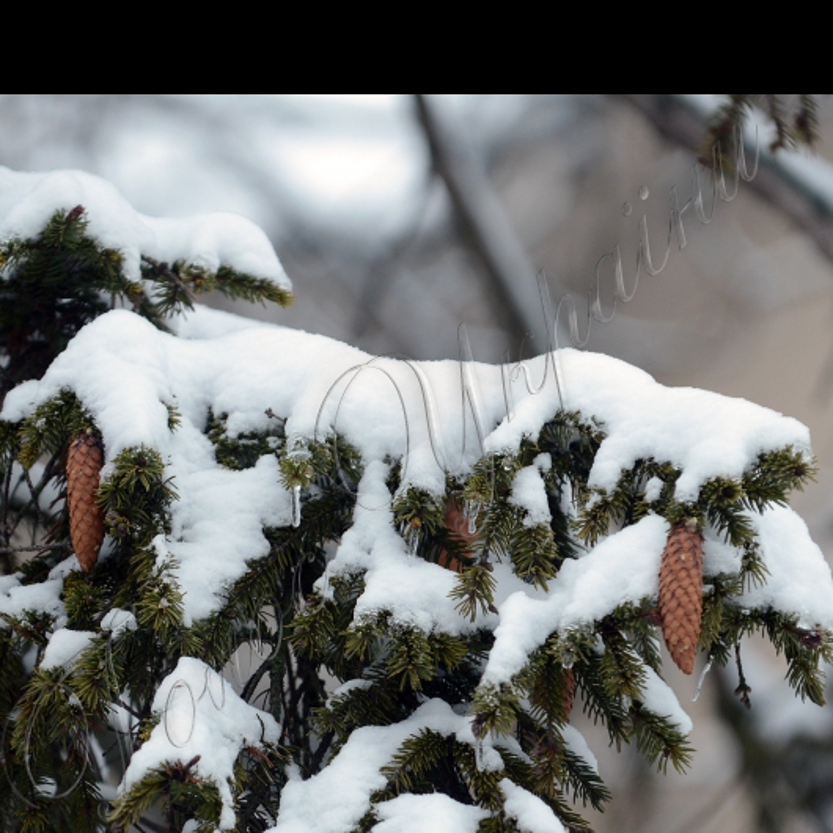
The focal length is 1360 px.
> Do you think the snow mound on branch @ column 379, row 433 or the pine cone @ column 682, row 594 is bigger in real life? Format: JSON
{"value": "snow mound on branch"}
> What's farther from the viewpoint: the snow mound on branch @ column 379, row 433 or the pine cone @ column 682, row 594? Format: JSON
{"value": "snow mound on branch"}
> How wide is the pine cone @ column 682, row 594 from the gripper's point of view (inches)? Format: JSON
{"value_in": 1.2}
